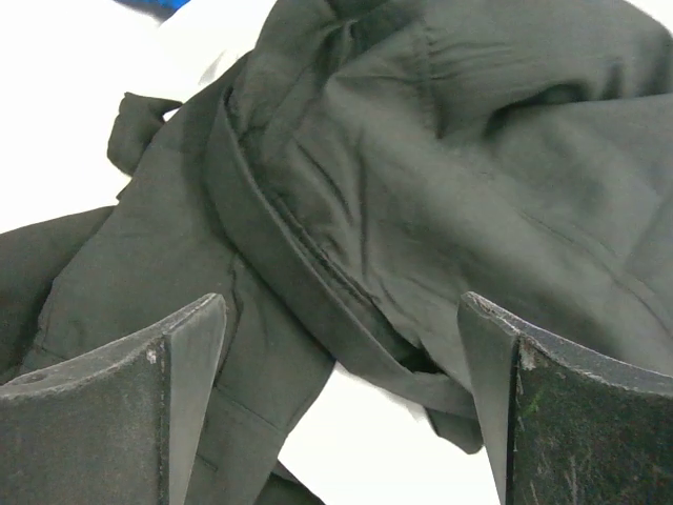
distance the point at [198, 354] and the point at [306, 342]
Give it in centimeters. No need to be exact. Approx. 9 cm
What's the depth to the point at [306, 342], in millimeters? Approx. 207 mm
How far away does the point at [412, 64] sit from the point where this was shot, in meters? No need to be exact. Approx. 0.19 m
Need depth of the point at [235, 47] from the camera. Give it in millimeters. Approx. 268 mm
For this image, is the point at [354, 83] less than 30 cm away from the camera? Yes
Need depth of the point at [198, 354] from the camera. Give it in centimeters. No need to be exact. Approx. 12 cm
